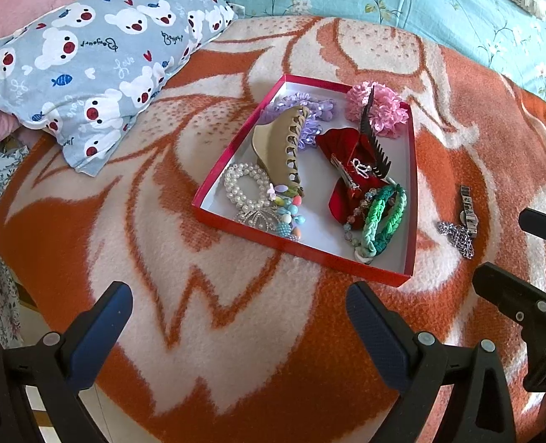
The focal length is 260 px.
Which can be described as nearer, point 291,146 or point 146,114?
point 291,146

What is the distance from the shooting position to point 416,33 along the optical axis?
411mm

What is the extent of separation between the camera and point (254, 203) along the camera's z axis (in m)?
0.256

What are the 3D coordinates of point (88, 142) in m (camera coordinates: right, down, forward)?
(-0.269, -0.117, 0.296)

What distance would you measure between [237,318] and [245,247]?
0.229ft

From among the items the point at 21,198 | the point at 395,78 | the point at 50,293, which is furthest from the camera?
the point at 395,78

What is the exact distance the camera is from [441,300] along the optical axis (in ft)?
0.697

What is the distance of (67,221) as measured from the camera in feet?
0.842

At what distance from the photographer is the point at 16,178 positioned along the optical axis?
11.78 inches

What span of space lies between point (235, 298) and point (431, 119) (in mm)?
426

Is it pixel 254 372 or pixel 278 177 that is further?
pixel 278 177

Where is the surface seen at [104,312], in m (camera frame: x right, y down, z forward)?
(-0.060, 0.035, 0.076)

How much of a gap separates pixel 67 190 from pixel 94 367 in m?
0.333

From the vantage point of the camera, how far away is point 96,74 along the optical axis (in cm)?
26.3

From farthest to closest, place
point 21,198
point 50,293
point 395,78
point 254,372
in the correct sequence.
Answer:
point 395,78 > point 21,198 > point 50,293 > point 254,372

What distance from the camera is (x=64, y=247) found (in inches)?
9.47

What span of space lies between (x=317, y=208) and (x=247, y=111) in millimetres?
199

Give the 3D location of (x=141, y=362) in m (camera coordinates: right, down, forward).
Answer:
(-0.123, 0.140, 0.201)

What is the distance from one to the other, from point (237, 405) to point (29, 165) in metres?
0.521

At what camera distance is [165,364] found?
199 millimetres

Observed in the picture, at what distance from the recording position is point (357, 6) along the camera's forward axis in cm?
42.0

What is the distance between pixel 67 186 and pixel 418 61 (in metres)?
0.707

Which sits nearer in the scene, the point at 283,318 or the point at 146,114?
the point at 283,318
